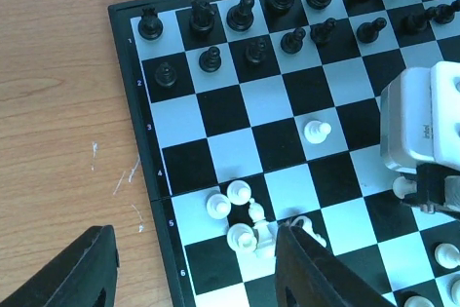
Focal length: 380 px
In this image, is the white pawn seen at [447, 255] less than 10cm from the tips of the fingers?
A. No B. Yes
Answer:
A
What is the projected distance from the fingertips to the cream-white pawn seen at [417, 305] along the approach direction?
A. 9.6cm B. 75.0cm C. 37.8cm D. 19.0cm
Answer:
A
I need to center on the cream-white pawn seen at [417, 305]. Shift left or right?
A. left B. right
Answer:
B
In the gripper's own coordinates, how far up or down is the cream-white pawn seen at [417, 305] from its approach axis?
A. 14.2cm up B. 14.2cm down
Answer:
B
